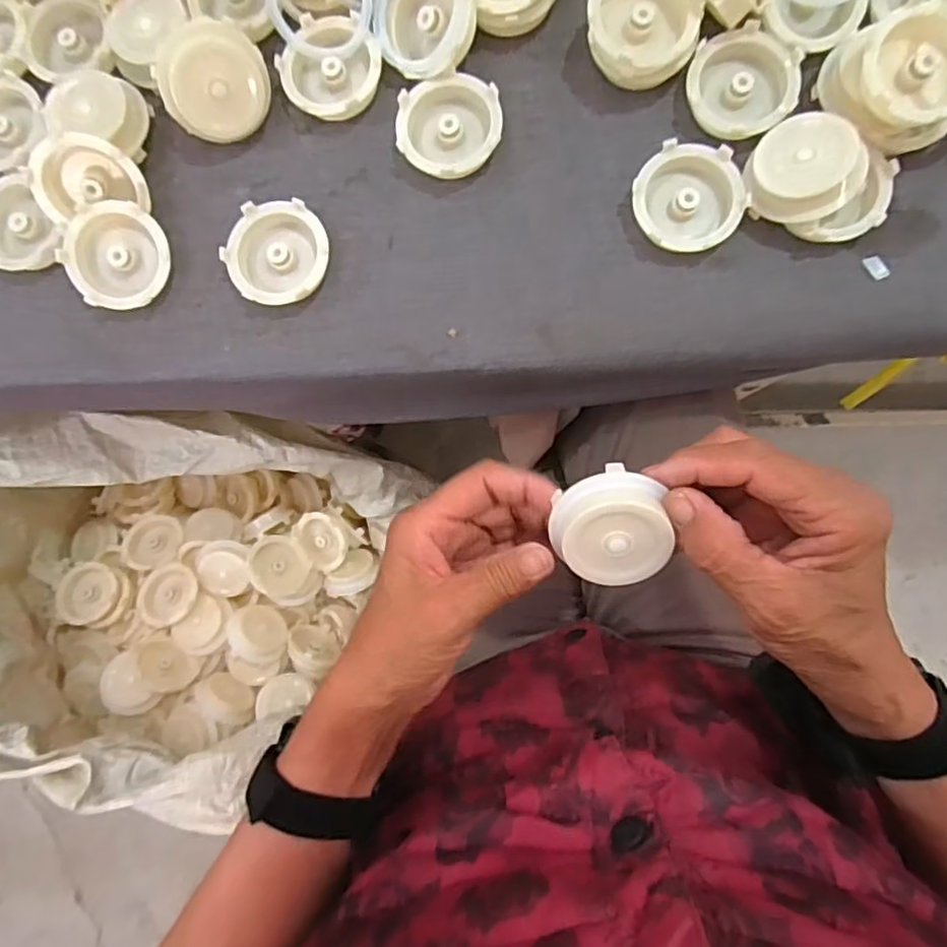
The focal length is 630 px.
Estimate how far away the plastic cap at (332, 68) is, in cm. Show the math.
Edges: (330, 15), (330, 122)
True size ≈ 6.3 cm
Size in pixels = 122 - 15 = 107 px
Distance from the camera = focal length × true size / size in pixels = 630 × 6.3 / 107 = 37.1 cm
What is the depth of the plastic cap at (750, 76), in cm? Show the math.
Edges: (685, 83), (801, 83)
True size ≈ 6.4 cm
Size in pixels = 801 - 685 = 116 px
Distance from the camera = focal length × true size / size in pixels = 630 × 6.4 / 116 = 34.8 cm
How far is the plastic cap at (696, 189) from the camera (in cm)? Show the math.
Edges: (631, 196), (748, 196)
True size ≈ 6.4 cm
Size in pixels = 748 - 631 = 117 px
Distance from the camera = focal length × true size / size in pixels = 630 × 6.4 / 117 = 34.5 cm
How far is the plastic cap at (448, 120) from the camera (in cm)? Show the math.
Edges: (394, 127), (503, 127)
True size ≈ 6.2 cm
Size in pixels = 503 - 394 = 109 px
Distance from the camera = focal length × true size / size in pixels = 630 × 6.2 / 109 = 35.8 cm
